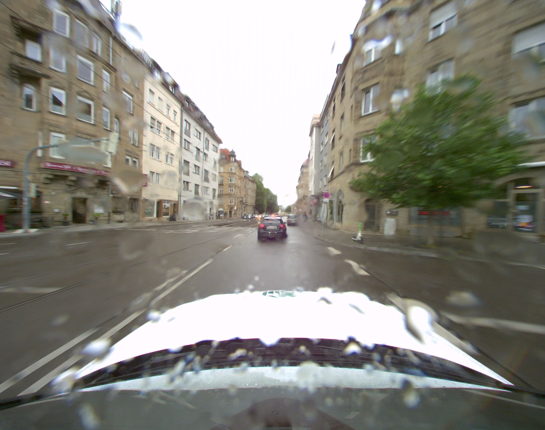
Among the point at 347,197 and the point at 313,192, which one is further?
the point at 313,192

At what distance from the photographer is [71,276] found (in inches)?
193

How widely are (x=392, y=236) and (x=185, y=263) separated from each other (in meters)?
12.5

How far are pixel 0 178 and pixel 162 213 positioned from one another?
15191mm

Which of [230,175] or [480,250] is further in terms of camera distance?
[230,175]

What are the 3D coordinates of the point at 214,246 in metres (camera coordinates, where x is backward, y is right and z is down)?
(-9.70, -2.92, 1.53)

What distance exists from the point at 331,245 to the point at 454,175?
18.3 feet

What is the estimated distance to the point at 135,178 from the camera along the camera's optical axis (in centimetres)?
2418

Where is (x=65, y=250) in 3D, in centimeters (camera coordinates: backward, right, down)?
(-796, -823, 140)

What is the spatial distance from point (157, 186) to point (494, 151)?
32.1m

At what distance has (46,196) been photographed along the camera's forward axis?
1650 cm

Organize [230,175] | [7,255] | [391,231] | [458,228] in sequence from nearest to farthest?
[7,255], [458,228], [391,231], [230,175]

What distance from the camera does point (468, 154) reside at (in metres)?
7.07

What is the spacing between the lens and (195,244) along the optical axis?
10.6m

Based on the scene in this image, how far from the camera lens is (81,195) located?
1817 cm

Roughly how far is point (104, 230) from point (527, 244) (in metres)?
27.3

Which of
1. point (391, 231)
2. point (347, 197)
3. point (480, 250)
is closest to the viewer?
point (480, 250)

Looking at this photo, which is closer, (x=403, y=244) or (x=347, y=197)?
(x=403, y=244)

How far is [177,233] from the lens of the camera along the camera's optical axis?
51.2 feet

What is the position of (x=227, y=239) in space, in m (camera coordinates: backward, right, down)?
(-12.85, -3.08, 1.57)

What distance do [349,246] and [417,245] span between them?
9.34 ft

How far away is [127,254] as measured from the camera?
7466 mm

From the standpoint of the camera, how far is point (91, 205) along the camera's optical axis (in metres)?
18.8
